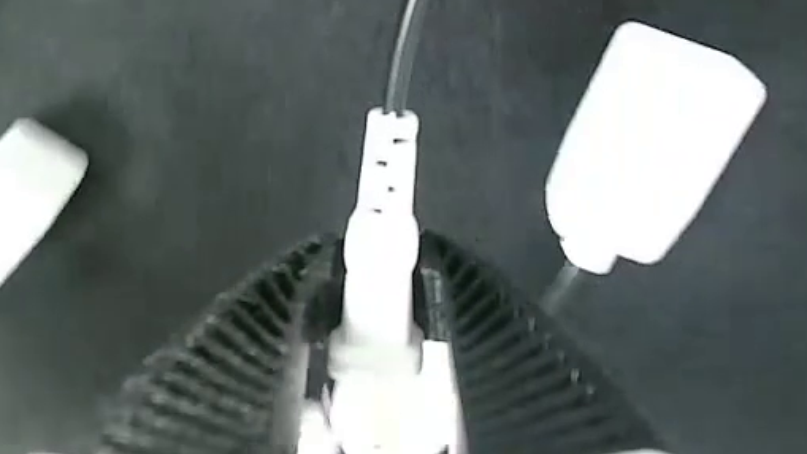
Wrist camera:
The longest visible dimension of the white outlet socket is 6 cm.
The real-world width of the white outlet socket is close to 3 cm.
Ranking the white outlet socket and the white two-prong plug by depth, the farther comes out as the white outlet socket.
